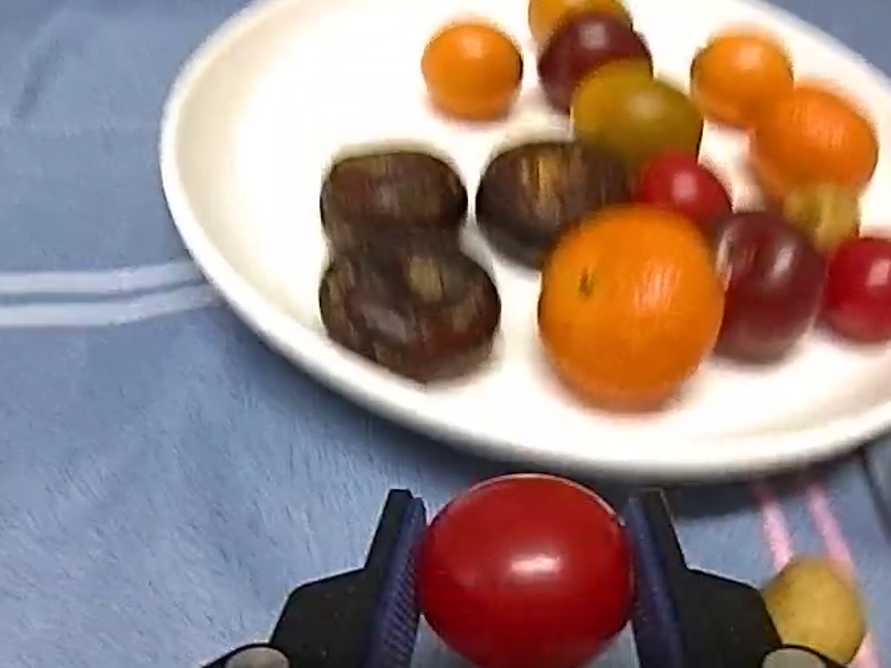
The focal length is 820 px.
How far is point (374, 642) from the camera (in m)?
0.085
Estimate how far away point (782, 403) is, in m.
0.202
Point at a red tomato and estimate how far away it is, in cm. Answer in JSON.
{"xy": [521, 570], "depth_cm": 9.9}
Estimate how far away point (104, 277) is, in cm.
21.3
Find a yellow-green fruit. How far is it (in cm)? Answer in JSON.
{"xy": [809, 601], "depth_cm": 15.1}
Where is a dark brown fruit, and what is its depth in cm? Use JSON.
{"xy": [374, 187], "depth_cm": 21.0}
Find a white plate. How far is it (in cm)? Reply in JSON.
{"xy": [316, 74], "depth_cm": 27.0}
